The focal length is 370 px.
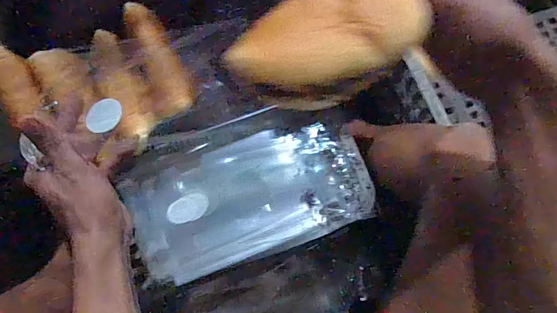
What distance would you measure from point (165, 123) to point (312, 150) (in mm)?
191

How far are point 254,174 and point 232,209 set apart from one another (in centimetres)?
5.5

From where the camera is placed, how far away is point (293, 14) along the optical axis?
0.744 ft

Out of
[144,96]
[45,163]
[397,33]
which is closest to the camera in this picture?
[397,33]

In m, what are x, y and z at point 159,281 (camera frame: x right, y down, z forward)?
(-0.149, 0.156, 0.464)

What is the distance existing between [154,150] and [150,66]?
0.103 m

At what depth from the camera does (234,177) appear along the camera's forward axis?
494 millimetres

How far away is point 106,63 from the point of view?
0.452m

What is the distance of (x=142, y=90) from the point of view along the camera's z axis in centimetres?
45.5

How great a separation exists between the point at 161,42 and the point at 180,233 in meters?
0.242

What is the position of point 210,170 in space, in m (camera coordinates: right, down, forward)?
(-0.090, 0.019, 0.488)

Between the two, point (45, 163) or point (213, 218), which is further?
point (213, 218)

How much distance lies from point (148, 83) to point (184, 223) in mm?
182

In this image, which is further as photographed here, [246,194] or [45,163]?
[246,194]

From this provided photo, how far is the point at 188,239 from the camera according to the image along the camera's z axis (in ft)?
1.572

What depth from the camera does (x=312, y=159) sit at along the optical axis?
0.490 meters

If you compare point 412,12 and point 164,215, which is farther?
point 164,215

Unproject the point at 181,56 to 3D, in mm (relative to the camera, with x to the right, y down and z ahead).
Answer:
(-123, -126, 470)

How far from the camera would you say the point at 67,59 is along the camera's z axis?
0.440 m

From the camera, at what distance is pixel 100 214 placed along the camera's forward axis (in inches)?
11.93

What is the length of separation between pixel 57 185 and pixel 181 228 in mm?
197

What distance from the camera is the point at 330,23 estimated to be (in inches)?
8.87

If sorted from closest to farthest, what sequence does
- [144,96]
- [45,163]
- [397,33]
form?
1. [397,33]
2. [45,163]
3. [144,96]
